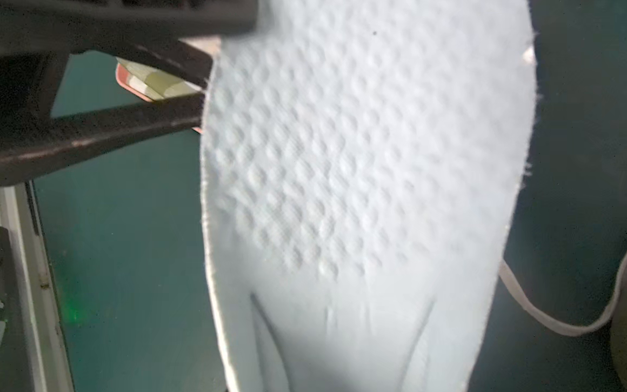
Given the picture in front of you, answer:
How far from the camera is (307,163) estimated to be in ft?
0.245

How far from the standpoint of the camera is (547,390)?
0.166m

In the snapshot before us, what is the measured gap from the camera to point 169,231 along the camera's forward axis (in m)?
0.282

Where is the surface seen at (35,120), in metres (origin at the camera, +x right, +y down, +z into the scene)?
(-0.076, -0.020, 0.103)

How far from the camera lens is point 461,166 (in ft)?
0.232

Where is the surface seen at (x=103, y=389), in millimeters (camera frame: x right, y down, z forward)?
(-135, 116, 247)

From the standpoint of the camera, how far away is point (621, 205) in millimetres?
185

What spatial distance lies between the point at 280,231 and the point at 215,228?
0.013 meters

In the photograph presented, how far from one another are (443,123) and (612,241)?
0.558 feet

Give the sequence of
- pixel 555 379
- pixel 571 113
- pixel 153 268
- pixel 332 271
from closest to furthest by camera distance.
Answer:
1. pixel 332 271
2. pixel 555 379
3. pixel 571 113
4. pixel 153 268

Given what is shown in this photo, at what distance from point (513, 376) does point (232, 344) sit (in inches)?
6.26

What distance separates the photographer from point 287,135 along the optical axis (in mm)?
75

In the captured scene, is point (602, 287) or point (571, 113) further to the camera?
point (571, 113)

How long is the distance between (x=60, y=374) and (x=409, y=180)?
0.966ft

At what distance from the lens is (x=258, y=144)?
0.246ft

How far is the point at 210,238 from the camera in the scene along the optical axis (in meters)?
0.074

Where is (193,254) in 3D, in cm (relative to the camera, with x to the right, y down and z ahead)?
(-8.5, 3.8, 26.6)

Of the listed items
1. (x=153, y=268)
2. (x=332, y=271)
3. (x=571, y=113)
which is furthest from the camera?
(x=153, y=268)

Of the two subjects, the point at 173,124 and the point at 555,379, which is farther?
the point at 555,379

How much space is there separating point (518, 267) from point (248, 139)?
174 mm

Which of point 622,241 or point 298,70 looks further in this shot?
point 622,241

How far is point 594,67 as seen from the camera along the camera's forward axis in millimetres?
219

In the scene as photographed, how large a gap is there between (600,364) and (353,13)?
0.609 ft
